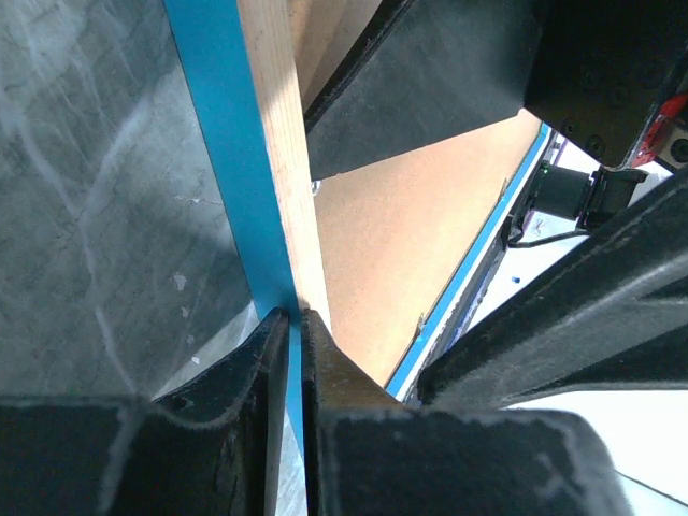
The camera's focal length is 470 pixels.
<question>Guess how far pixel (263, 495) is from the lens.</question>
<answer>~3.3 inches</answer>
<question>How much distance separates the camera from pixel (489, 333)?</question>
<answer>~2.7 inches</answer>
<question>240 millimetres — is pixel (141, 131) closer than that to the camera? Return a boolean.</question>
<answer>true</answer>
